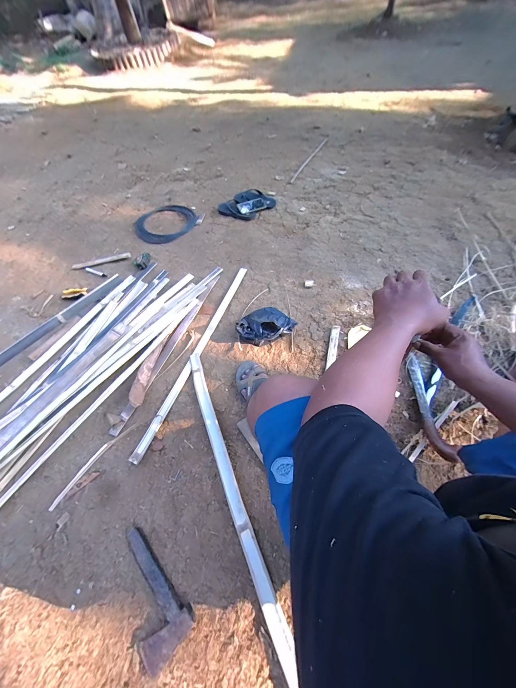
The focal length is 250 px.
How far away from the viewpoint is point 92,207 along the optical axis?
1.64 metres

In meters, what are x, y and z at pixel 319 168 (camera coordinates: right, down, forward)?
(0.489, -1.386, 1.978)

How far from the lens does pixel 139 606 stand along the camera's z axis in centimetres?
58.9

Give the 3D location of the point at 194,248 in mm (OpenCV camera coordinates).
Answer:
(-347, -520, 1364)

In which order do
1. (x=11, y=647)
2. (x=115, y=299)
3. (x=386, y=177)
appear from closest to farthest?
(x=11, y=647)
(x=115, y=299)
(x=386, y=177)

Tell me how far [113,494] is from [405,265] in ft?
4.69

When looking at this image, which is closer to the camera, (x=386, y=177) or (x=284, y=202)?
(x=284, y=202)

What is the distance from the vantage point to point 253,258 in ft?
4.16

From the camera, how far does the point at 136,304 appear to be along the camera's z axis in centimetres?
108.5

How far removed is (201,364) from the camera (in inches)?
36.53

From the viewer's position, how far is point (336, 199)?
1644 millimetres

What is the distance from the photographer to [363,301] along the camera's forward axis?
3.515ft

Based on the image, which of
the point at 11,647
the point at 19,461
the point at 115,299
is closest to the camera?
the point at 11,647

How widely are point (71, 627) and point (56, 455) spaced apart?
1.391ft

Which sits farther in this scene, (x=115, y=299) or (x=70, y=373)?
(x=115, y=299)

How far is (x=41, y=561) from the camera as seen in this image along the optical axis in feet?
2.16

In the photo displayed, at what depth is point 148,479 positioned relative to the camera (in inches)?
29.28

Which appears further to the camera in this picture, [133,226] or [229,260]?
[133,226]

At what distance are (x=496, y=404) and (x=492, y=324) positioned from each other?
0.72 m

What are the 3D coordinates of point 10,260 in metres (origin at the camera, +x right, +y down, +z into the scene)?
(-1.378, -0.464, 1.393)

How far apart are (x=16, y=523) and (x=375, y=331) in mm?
1048

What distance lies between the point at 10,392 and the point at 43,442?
0.966ft

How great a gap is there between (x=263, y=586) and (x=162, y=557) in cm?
26.2
